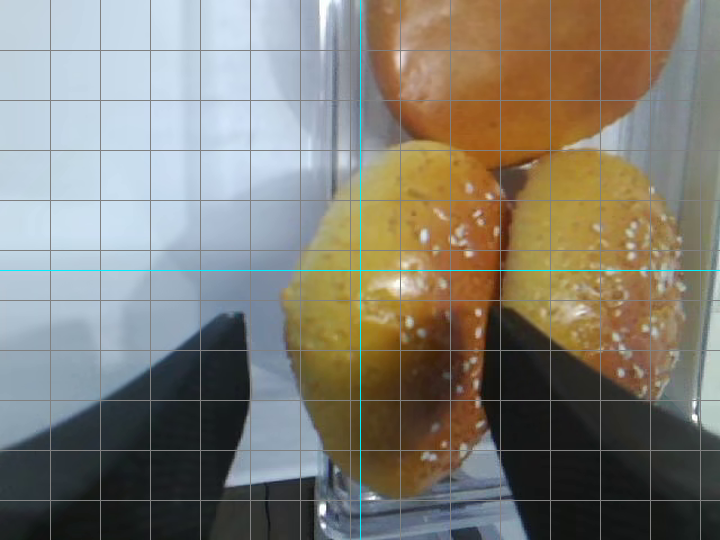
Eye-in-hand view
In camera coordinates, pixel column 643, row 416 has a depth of 7.5 cm.
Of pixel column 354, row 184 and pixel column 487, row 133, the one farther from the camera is pixel column 487, row 133.
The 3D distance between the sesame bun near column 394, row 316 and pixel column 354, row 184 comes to 3.4 cm.
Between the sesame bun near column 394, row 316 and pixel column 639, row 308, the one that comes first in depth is the sesame bun near column 394, row 316.
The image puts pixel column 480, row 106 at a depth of 15.9 cm.
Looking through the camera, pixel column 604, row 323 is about 13.4 cm away.
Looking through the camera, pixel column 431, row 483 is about 14.0 cm away.
